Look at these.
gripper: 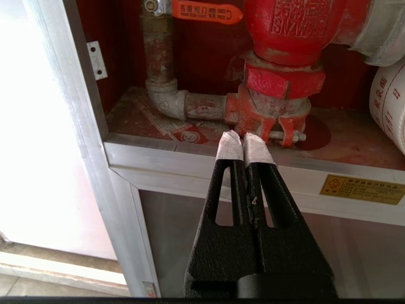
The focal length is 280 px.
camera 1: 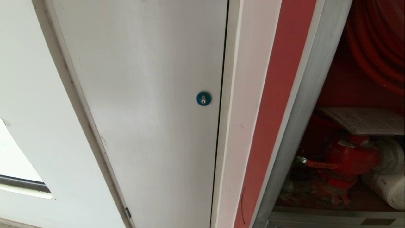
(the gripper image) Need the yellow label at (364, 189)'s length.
around 9.2 centimetres
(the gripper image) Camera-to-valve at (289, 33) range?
around 26.1 centimetres
